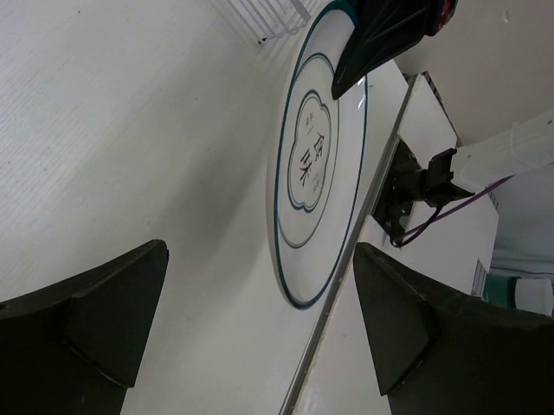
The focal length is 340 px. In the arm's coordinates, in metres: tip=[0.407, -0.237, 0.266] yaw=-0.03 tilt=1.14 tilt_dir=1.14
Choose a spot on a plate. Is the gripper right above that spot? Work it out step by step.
Plate: at (317, 163)
Going straight down, the gripper lands at: (106, 246)
Gap right in the picture ≈ 0.073 m
Gap up in the picture ≈ 0.055 m
Picture right, in the arm's axes = (cos(yaw), sin(yaw)) = (cos(-0.03), sin(-0.03)) = (1.000, -0.030)
Picture up, in the arm's axes = (-sin(yaw), cos(yaw)) = (0.030, 1.000)
Move = gap right × picture right + gap up × picture up = 0.073 × (1.000, -0.030) + 0.055 × (0.030, 1.000) = (0.075, 0.053) m
New position = tip + move = (0.407, -0.237) + (0.075, 0.053) = (0.482, -0.184) m
Length of the move = √(0.075² + 0.053²) = 0.092 m
Lined up (within 0.02 m)? 0.092 ≥ 0.02, so no
